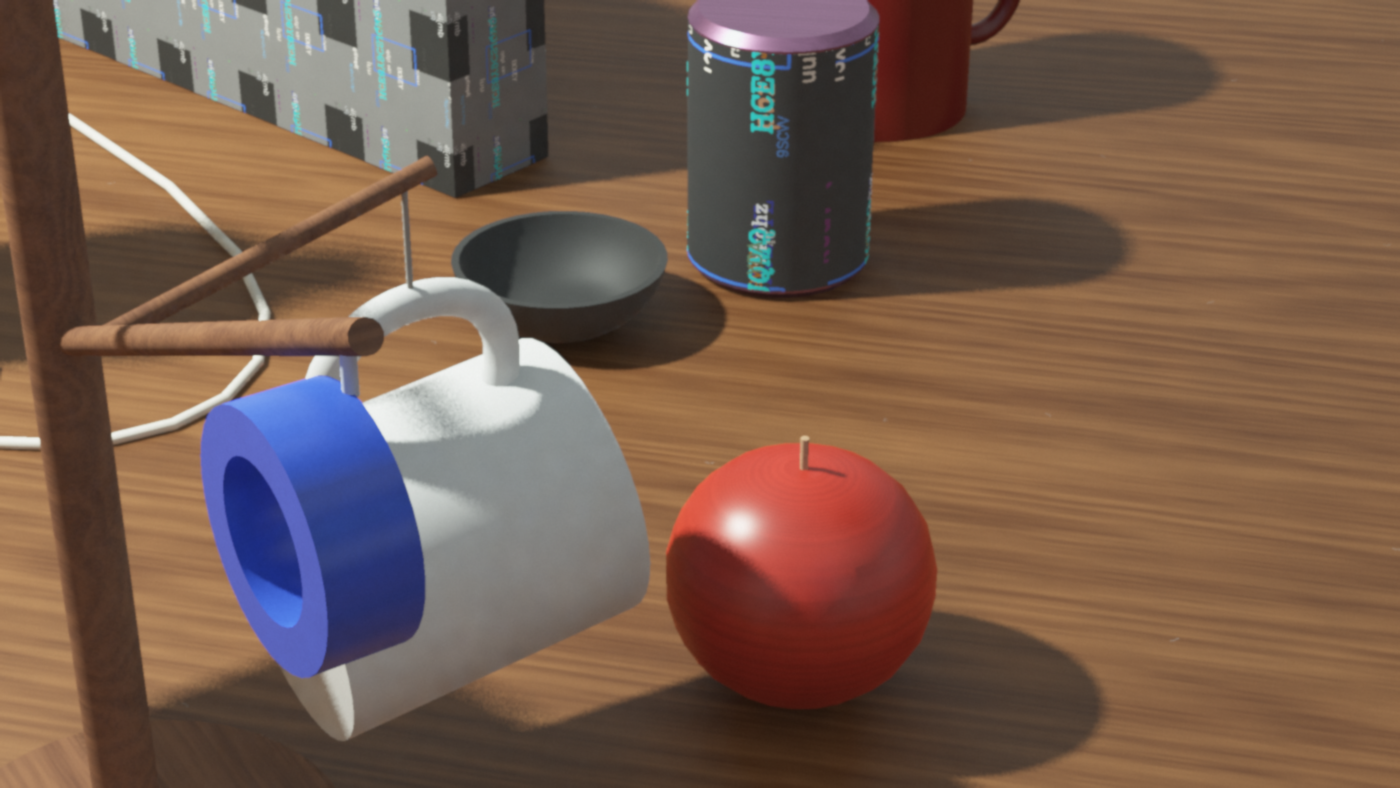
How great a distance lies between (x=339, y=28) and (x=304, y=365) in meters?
0.200

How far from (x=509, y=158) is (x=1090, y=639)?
403mm

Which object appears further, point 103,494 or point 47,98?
point 103,494

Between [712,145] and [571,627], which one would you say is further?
[712,145]

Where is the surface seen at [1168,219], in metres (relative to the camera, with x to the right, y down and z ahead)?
(0.199, -0.074, 1.029)

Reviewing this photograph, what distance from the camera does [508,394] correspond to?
25.61 inches

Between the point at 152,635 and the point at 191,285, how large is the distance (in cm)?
20.7

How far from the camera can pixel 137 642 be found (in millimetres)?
621

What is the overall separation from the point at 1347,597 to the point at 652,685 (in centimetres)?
22.9

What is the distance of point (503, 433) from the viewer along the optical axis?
64.2 cm

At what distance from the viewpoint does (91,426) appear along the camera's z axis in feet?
1.913

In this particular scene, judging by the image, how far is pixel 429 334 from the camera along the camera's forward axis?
93.7 centimetres

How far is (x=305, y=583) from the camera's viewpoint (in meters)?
0.418

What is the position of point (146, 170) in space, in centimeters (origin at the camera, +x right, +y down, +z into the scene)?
(-24.1, -9.7, 105.8)

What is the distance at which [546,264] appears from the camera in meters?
0.968

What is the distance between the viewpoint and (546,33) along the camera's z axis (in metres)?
1.210

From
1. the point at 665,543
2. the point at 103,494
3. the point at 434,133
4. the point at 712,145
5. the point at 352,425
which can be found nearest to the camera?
the point at 352,425
